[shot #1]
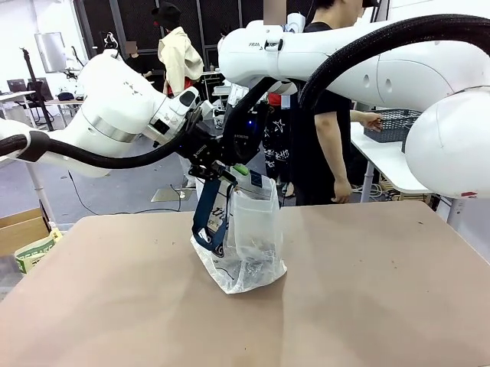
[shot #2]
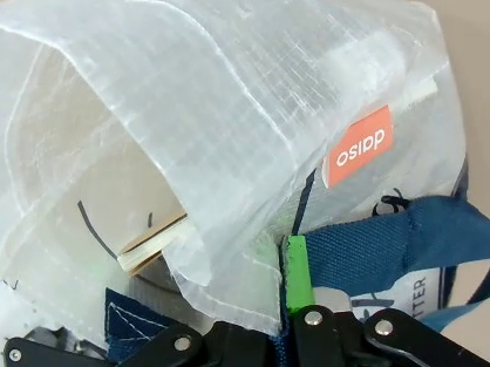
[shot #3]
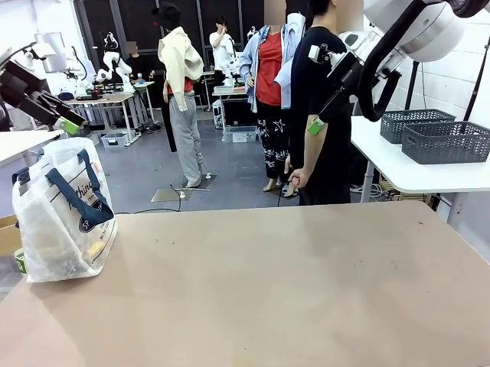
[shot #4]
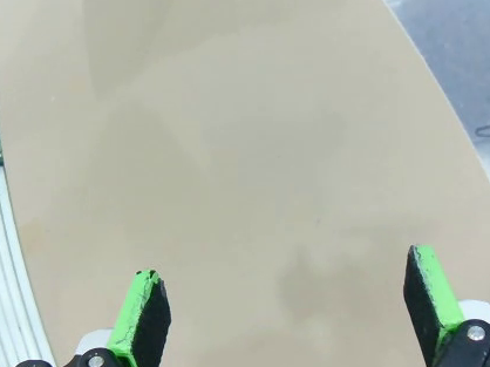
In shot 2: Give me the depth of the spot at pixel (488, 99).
About 299 mm
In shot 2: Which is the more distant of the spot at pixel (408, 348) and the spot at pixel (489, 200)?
The spot at pixel (489, 200)
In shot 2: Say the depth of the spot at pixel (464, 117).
About 313 mm
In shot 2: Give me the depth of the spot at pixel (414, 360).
About 88 mm
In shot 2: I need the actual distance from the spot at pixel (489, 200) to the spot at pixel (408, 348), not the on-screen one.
About 292 mm
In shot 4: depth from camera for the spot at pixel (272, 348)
About 367 mm
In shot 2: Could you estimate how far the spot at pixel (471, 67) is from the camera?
About 298 mm
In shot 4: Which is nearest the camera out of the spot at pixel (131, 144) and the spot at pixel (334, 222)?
The spot at pixel (334, 222)
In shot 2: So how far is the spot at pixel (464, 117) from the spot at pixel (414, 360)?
About 280 mm
